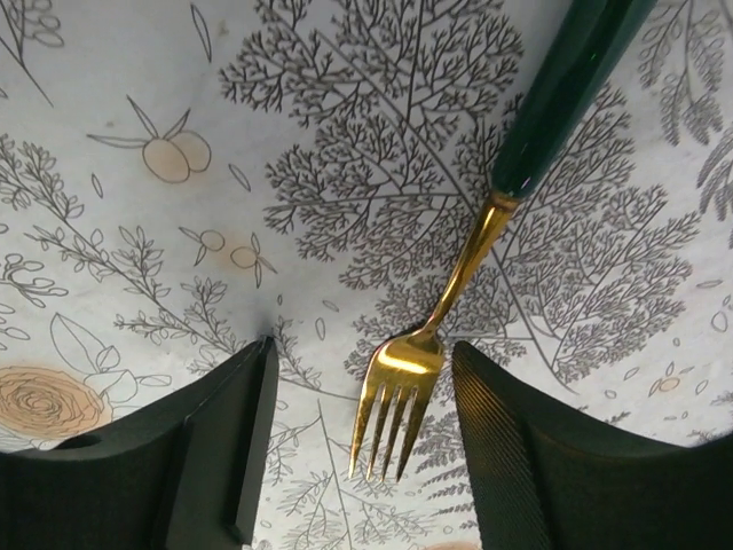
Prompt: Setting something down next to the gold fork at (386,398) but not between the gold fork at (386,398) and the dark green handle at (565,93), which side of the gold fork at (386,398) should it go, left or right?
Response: Left.

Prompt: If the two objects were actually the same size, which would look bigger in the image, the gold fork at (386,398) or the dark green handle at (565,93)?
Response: The dark green handle.

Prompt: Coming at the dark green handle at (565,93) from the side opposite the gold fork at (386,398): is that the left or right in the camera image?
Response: Right.

